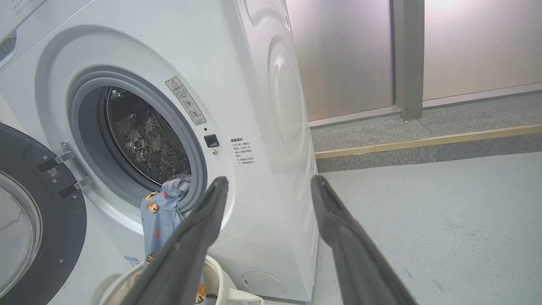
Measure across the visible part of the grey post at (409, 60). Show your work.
Actual size: about 12.9 cm
Endpoints: (394, 60), (423, 60)
Apparent size = 423 - 394 = 29 px
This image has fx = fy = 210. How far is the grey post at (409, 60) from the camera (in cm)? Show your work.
Distance = focal length * actual size / apparent size = 210 * 12.9 / 29 = 93.4 cm
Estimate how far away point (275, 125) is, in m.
0.386
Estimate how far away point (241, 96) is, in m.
0.298
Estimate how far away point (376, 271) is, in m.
0.060
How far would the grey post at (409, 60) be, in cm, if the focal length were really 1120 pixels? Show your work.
Distance = focal length * actual size / apparent size = 1120 * 12.9 / 29 = 498.2 cm
